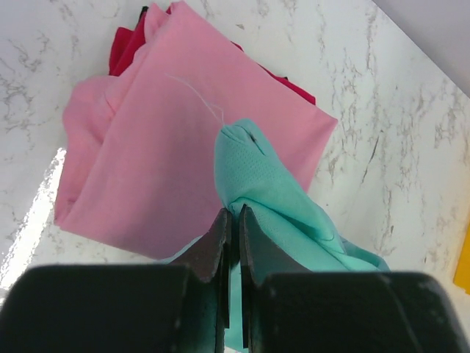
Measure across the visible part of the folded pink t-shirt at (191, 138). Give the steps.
Physical span ≈ 22.6 cm
Edge pixels: (112, 246), (251, 59)
Apparent span = √((251 - 112)² + (246 - 59)²) = 233 px
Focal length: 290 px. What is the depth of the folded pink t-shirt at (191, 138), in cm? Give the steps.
Distance from the camera = focal length × physical span / apparent span = 290 × 22.6 / 233 = 28.1 cm
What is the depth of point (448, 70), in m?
0.55
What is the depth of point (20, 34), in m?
0.28
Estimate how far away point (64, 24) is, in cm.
29.4
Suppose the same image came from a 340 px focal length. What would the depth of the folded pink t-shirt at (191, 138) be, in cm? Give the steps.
Distance from the camera = focal length × physical span / apparent span = 340 × 22.6 / 233 = 33.0 cm
